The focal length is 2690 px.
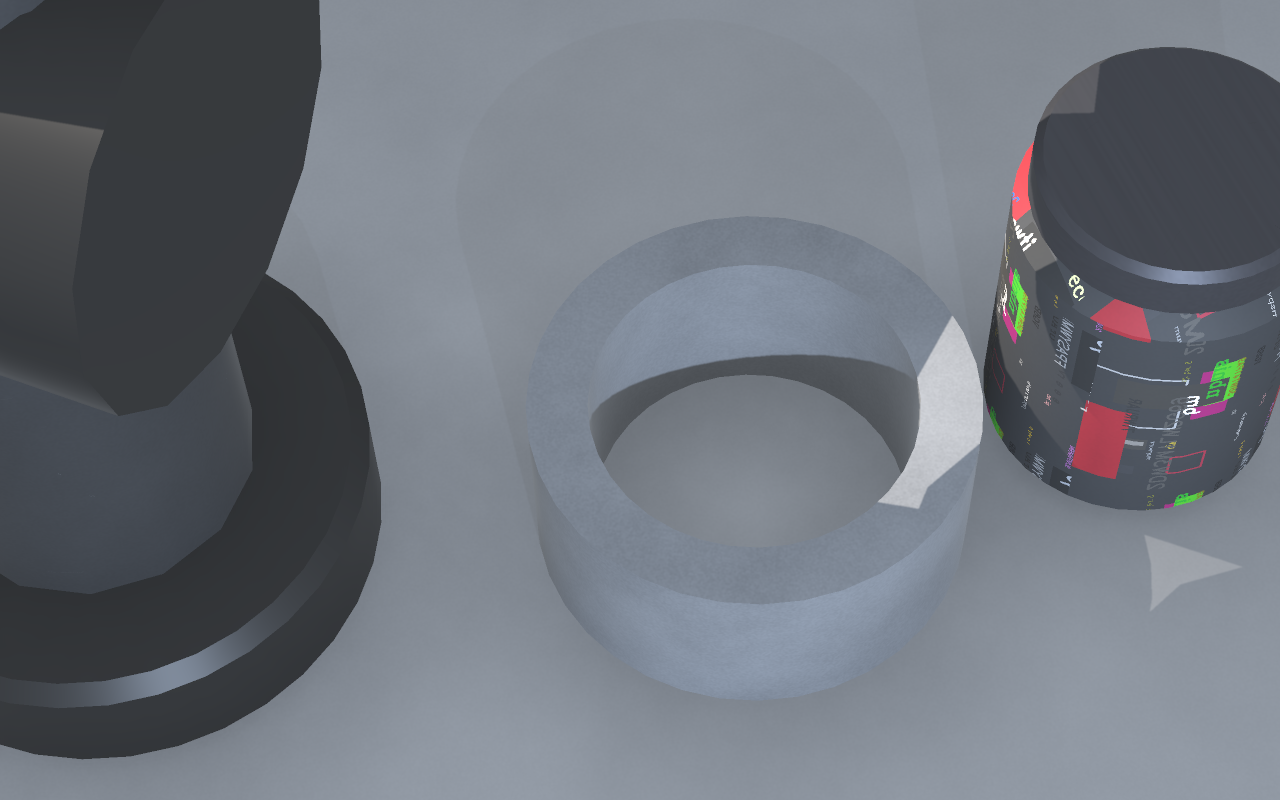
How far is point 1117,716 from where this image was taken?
2.044 feet

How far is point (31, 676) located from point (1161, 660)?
259 mm

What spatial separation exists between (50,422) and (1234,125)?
0.261m

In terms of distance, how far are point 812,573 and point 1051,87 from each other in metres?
0.193

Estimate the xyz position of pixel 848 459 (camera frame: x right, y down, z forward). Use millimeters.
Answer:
(51, 15, 661)

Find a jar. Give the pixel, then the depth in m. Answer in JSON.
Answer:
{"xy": [1142, 281], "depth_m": 0.572}

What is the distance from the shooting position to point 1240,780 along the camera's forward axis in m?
0.614

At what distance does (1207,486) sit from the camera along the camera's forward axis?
2.109 feet

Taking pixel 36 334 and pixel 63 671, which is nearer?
pixel 36 334

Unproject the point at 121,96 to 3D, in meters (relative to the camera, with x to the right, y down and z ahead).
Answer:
(-0.088, -0.052, 0.457)

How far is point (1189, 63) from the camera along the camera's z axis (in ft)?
1.963

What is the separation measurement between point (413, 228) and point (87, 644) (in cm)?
15.6

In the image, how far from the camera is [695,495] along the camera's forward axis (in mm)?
657

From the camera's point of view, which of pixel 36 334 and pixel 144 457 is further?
pixel 144 457

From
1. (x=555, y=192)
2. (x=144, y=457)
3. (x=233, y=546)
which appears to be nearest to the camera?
(x=144, y=457)

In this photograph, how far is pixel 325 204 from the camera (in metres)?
0.706

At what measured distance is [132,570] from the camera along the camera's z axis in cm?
60.3

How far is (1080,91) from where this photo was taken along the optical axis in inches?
23.41
